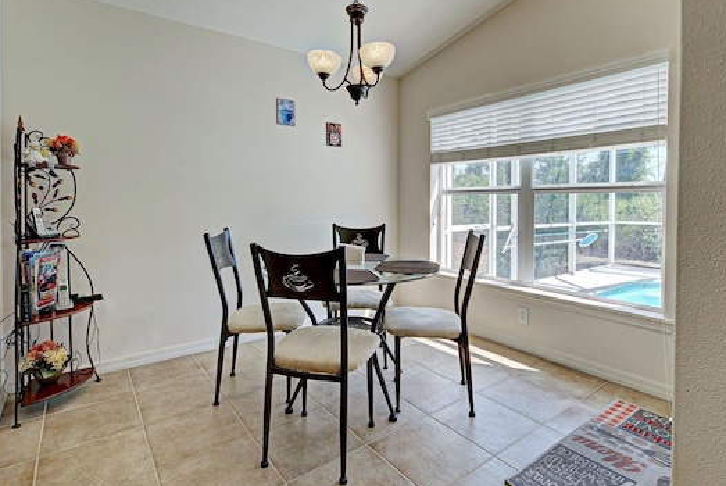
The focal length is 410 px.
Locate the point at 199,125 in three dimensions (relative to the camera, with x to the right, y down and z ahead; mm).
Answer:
(-1239, -891, 3071)

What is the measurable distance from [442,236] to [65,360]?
307cm

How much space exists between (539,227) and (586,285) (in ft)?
1.77

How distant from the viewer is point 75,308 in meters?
2.44

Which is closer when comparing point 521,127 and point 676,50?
point 676,50

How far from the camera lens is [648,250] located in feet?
8.41

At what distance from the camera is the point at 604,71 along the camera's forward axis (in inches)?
101

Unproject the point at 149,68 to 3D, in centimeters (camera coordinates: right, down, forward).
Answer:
(-151, -123, 286)

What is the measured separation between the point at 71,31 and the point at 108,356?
215 cm

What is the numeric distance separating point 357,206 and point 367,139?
67 centimetres

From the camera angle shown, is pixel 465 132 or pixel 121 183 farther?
pixel 465 132

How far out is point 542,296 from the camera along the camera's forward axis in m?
3.05

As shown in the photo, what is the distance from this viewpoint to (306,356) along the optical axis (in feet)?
6.08

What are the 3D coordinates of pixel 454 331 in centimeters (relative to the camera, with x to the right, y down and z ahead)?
(52, 49, 231)

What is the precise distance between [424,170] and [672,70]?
2.11 m

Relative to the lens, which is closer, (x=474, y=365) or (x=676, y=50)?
(x=676, y=50)

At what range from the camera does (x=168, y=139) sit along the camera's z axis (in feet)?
9.70

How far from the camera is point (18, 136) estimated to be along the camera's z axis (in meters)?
2.16

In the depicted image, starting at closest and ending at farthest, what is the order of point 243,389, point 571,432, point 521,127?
point 571,432
point 243,389
point 521,127

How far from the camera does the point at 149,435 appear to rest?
2.11 meters

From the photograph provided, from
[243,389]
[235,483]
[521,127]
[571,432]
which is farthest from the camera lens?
[521,127]

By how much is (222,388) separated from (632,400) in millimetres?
2491

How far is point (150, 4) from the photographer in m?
2.74
